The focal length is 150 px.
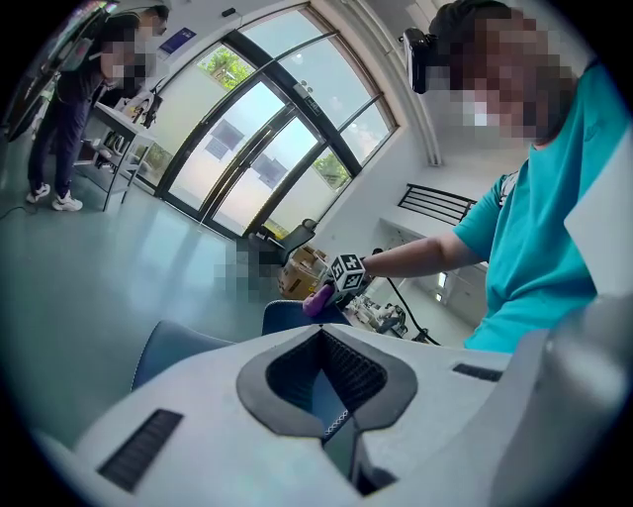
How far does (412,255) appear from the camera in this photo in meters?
0.384

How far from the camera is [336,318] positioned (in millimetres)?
468

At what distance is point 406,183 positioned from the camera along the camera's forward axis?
335.1 centimetres

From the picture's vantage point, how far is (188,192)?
1741 millimetres

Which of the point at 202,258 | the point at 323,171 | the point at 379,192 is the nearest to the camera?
the point at 202,258

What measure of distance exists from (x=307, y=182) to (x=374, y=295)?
4.987m

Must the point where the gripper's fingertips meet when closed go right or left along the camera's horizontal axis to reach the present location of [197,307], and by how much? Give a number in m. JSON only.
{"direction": "left", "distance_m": 0.944}

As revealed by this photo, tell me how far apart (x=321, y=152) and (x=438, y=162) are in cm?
331.4

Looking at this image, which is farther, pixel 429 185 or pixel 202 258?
pixel 429 185

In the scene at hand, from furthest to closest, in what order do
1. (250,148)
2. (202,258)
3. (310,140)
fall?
(310,140), (250,148), (202,258)

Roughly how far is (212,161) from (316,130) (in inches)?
69.89

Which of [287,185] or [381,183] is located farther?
[381,183]

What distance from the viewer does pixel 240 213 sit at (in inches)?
90.07

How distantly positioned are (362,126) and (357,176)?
112.5 centimetres

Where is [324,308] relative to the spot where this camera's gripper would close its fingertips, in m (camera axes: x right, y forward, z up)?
(0.017, 0.363, -0.135)

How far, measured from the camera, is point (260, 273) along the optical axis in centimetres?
216.6

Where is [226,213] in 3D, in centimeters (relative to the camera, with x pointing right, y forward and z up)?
(-146.7, 218.4, 61.4)

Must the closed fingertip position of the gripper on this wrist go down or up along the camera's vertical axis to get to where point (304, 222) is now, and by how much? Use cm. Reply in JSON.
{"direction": "up", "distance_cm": 48.6}

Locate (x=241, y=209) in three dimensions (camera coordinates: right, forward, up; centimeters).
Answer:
(-124.3, 227.0, 68.8)

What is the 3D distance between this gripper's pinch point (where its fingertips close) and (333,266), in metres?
0.301

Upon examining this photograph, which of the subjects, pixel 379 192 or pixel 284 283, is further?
pixel 379 192

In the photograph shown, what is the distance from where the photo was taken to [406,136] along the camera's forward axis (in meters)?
2.711

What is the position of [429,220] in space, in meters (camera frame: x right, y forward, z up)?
(2.295, 2.605, 0.629)

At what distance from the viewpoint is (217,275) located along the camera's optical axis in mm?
1439

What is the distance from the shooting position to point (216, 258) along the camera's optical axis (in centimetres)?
166.4

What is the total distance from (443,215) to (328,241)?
254.4cm

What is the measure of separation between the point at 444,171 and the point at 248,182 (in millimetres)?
4549
